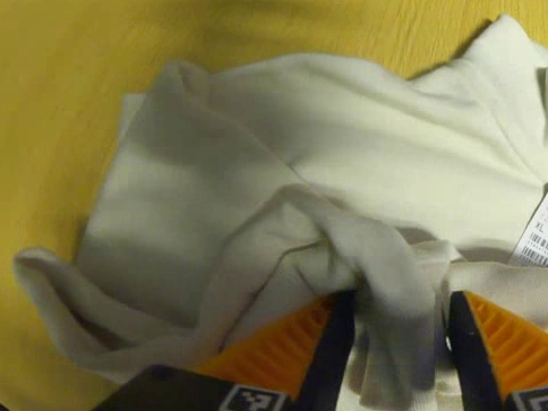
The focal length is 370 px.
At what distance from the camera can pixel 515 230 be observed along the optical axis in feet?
0.553

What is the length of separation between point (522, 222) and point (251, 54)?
0.679ft

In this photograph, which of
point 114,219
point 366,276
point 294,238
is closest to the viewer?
point 366,276

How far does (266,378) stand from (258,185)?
105 millimetres

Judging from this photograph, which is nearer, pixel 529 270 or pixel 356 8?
pixel 529 270

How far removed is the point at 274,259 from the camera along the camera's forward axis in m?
0.153

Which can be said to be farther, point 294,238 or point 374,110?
point 374,110

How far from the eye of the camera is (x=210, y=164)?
180 mm

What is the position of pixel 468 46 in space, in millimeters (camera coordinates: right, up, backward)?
(131, 125, -202)

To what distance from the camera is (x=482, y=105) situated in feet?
0.580

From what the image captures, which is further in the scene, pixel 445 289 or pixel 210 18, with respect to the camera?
pixel 210 18

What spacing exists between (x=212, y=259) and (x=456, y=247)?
0.123m

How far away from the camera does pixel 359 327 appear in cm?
13.7

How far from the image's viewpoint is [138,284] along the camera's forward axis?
178 mm

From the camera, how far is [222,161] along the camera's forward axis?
179 mm

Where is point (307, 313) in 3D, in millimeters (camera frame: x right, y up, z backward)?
(9, -44, -125)

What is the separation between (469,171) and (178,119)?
0.162 m

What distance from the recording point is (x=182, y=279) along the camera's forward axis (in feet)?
0.566

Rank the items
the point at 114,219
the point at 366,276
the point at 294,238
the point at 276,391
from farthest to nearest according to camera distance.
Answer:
the point at 114,219, the point at 294,238, the point at 366,276, the point at 276,391

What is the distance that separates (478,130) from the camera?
178 millimetres

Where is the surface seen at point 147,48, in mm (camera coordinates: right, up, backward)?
(-103, 122, -237)

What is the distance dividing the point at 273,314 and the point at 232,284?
0.022 meters

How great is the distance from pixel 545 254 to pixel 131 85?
0.291 metres
